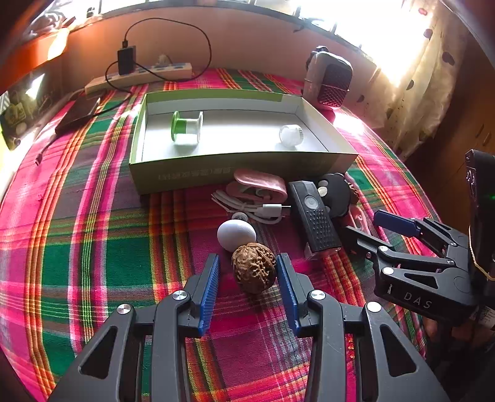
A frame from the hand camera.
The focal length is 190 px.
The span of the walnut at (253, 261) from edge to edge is 24mm.
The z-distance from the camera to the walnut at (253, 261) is 105mm.
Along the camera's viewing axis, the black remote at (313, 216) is 141mm out.
